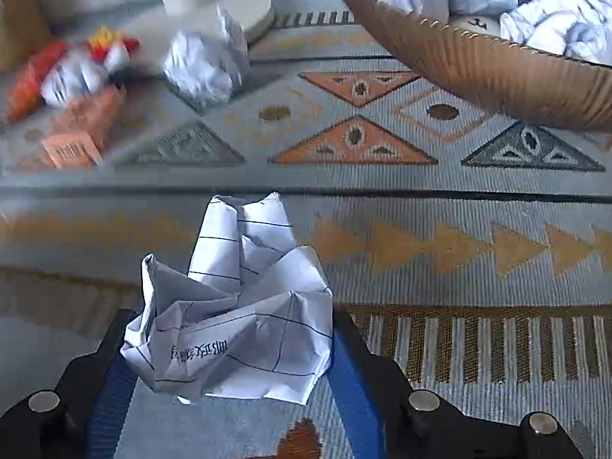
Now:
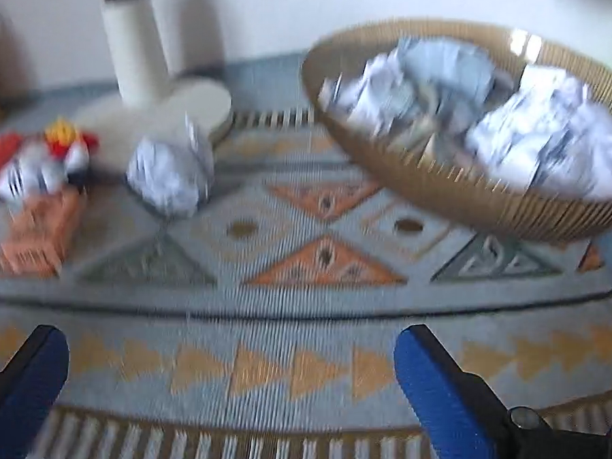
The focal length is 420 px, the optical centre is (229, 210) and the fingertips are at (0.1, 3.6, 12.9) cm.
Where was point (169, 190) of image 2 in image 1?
[202, 78]
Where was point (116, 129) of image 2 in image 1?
[158, 34]
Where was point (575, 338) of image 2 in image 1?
out of view
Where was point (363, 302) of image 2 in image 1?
[390, 179]
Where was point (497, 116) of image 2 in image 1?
[531, 4]
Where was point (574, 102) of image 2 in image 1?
out of view
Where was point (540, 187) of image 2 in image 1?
[570, 59]
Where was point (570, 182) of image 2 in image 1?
[604, 64]
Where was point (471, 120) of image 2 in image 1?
[504, 7]
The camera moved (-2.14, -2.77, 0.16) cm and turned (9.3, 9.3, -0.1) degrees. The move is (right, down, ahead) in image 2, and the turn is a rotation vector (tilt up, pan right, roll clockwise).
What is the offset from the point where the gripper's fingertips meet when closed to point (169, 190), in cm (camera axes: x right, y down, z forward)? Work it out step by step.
Same point in image 1: (202, 78)
Lens distortion: too large to triangulate
Estimated depth ≈ 25.0 cm
Right of the camera = (x − centre x) × depth / focal length = (169 − 229) × 25.0 / 420 = -3.6 cm
Down from the camera = (y − centre y) × depth / focal length = (190 − 210) × 25.0 / 420 = -1.2 cm
Offset = (right, down, depth) − fingertips = (-3.6, -1.2, 25.0) − (0.1, 3.6, 12.9) = (-3.7, -4.8, 12.1) cm
Is that point where the fingertips would close? no
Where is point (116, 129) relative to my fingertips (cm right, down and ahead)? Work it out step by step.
Same point in image 1: (158, 34)
Lens distortion: large, but it mostly cancels out here
With the camera's turn undone = (158, 34) rotated by (-9.3, -9.3, 0.1) degrees = (91, 104)
Parallax in x = 91 − 116 = -25 px
Pixels from centre = 91 − 229 = -138 px
Depth = (focal length × move right − pixels from centre × move ahead) / parallax = (420 × (-2.14) − (-138) × 0.16) / (-25) = (-898.8 − (-22.08)) / (-25) = -876.72 / (-25) = 35.1 cm
Right of the camera ≈ -9.8 cm
Down from the camera ≈ -7.1 cm
Offset = (right, down, depth) − fingertips = (-9.8, -7.1, 35.1) − (0.1, 3.6, 12.9) = (-9.9, -10.7, 22.2) cm
Is that point where the fingertips would close? no
